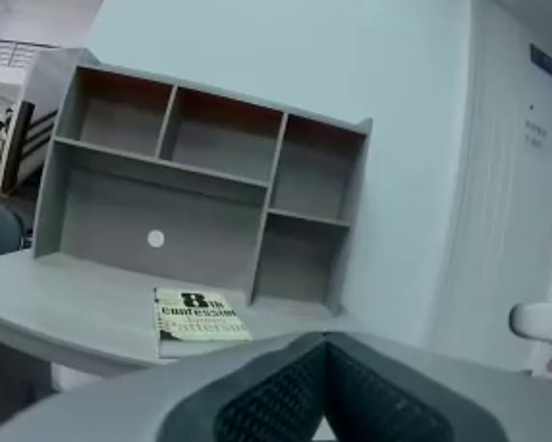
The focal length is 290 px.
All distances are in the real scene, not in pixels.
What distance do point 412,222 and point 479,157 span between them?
0.45 meters

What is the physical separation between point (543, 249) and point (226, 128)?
5.360 ft

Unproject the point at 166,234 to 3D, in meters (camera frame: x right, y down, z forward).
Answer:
(-0.329, 0.043, 0.873)

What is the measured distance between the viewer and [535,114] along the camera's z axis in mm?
1076

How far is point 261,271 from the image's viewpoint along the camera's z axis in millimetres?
902

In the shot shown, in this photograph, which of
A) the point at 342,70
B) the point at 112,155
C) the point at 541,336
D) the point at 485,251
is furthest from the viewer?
the point at 485,251

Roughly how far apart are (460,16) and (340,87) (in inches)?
28.66

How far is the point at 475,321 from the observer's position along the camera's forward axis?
1096mm

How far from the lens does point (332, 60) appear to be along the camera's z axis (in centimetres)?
88.1

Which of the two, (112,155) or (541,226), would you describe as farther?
(541,226)

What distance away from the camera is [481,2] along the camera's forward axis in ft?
3.14

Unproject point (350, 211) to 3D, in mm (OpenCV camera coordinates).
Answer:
(214, -27, 821)

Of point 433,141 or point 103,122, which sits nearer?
point 103,122

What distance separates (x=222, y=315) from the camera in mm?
616

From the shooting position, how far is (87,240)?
0.84 m

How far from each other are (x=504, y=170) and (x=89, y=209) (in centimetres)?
161.6

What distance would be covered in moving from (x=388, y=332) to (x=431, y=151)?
27.66 inches

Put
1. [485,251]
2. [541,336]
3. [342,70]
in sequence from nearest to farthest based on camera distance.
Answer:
[541,336] < [342,70] < [485,251]

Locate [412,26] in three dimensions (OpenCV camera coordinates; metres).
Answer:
(0.512, -0.761, 0.907)

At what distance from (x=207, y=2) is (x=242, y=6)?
116mm

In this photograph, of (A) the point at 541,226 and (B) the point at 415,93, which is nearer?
(B) the point at 415,93

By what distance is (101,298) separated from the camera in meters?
0.64

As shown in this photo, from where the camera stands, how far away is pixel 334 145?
90.1 centimetres
